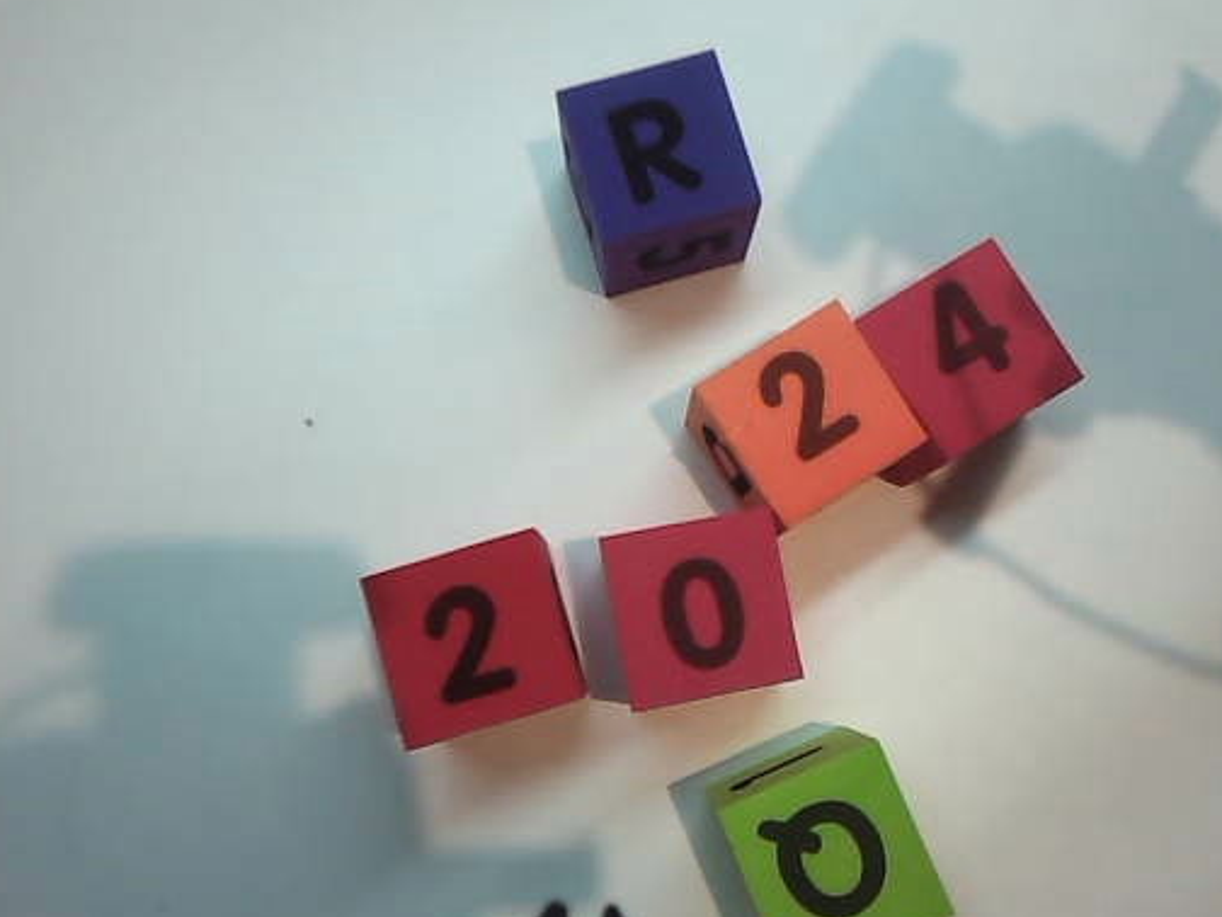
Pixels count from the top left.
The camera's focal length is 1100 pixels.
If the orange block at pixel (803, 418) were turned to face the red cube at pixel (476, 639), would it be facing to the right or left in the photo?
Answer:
Left.
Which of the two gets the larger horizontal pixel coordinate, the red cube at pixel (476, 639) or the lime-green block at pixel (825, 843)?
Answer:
The lime-green block.
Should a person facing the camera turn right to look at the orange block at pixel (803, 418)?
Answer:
No.
